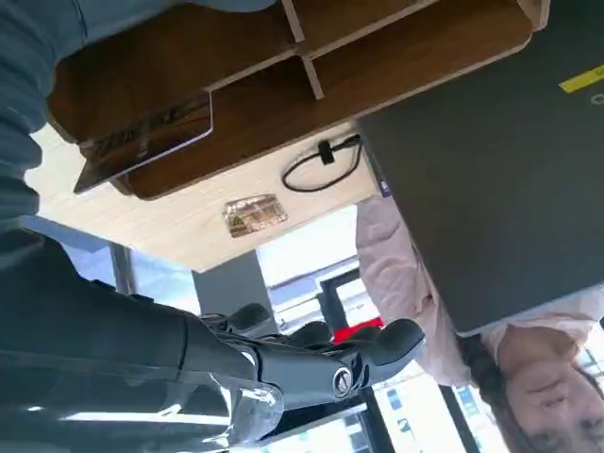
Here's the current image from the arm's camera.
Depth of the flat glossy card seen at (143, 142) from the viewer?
15.9 cm
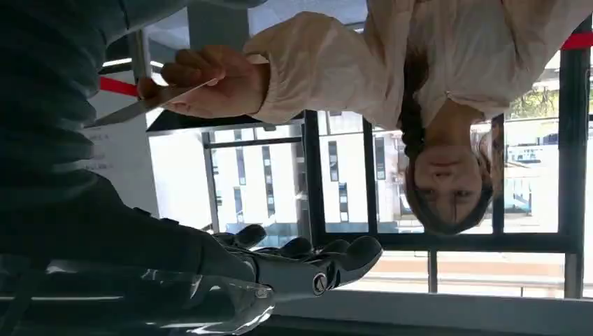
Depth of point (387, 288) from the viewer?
370.9 cm
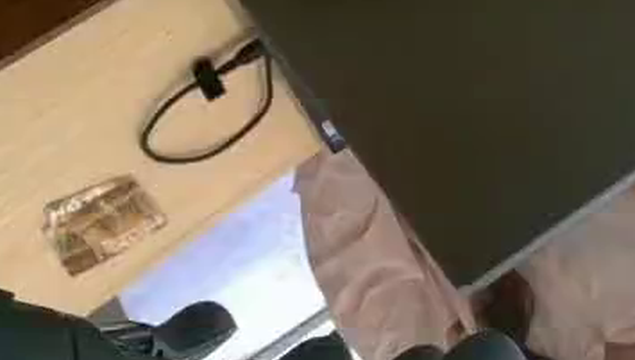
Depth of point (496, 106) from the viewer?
29.2 cm
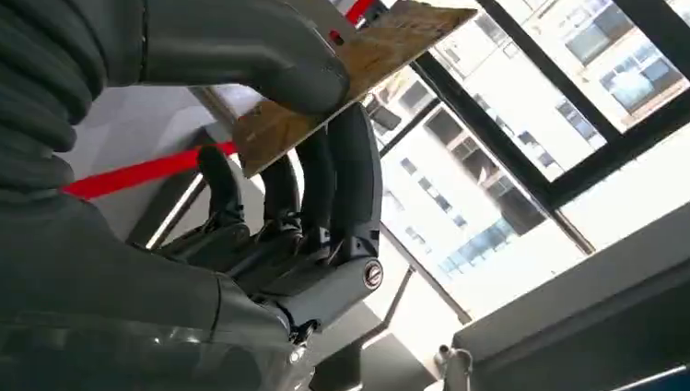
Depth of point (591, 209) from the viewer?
335.4 cm
